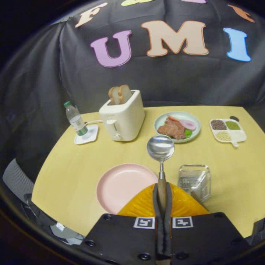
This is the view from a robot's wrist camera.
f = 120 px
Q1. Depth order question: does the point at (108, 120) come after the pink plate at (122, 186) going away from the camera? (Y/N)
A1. Y

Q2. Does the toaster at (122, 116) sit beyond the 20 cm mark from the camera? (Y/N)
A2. Y

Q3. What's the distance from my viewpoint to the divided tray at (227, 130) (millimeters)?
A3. 384

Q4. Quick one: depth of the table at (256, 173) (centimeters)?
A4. 21.4

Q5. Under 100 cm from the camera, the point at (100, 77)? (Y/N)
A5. Y

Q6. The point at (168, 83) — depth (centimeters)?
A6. 64.8

